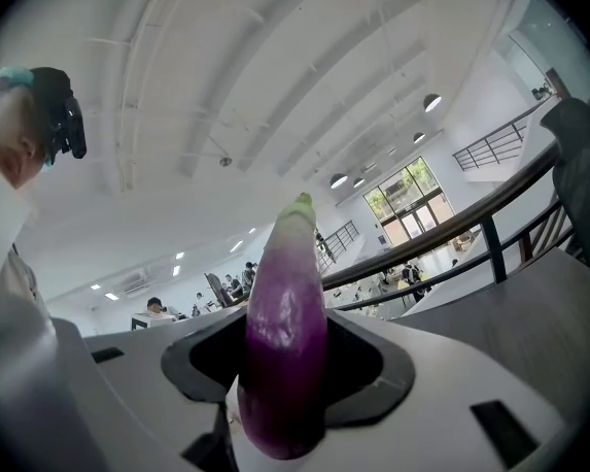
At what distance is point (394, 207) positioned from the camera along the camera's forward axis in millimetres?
7119

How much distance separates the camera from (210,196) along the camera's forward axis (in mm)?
3000

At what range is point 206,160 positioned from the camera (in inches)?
107.31

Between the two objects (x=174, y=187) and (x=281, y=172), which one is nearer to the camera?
(x=174, y=187)

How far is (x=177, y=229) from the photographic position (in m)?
2.266

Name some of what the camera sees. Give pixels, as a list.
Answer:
- eggplant (287, 358)

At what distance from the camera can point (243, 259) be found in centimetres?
730.3

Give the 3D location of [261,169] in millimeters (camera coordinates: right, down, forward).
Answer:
(-993, -1961, 4292)

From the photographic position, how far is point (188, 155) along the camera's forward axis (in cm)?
222.6

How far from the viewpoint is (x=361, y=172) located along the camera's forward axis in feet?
21.452

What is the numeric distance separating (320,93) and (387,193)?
6.145m

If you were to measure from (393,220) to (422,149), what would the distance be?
3.633m

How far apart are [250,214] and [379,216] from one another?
658.0 cm

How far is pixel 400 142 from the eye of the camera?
5323mm

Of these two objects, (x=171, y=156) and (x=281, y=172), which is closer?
(x=171, y=156)

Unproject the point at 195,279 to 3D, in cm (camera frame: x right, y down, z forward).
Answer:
(-439.8, 196.6, 600.9)

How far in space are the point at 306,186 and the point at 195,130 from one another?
4.730 m

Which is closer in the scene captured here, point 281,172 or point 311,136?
point 311,136
